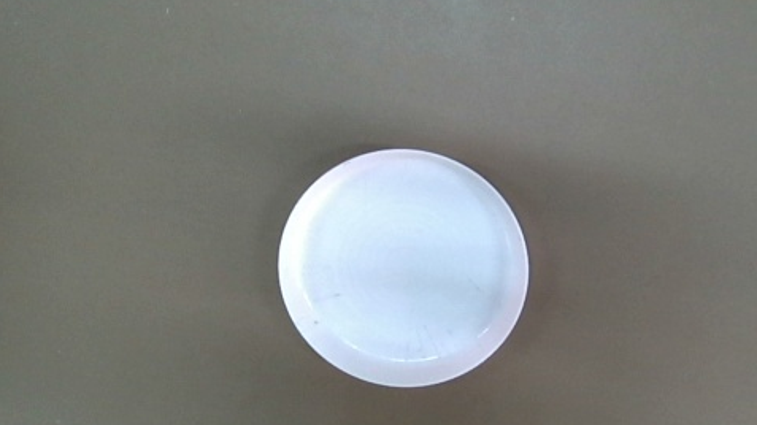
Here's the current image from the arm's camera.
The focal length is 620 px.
Quick check: width of the pink plate in metres? Answer in JSON. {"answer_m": 0.186}
